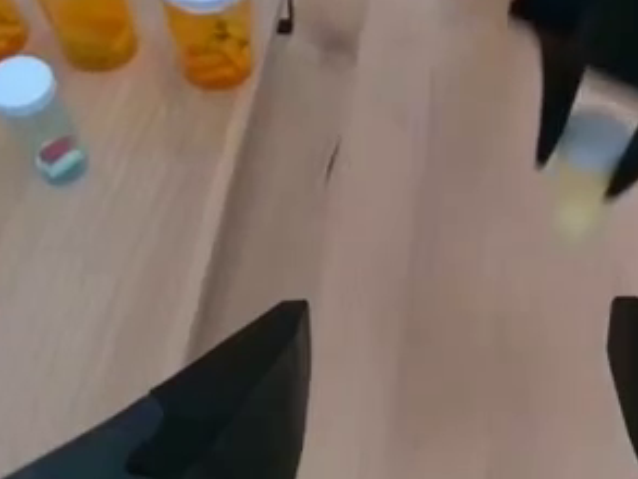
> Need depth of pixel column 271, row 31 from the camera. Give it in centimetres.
39.9 centimetres.
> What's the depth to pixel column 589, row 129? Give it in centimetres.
26.3 centimetres.
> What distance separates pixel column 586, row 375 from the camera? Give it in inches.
13.7 inches.
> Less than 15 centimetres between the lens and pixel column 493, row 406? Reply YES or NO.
NO.
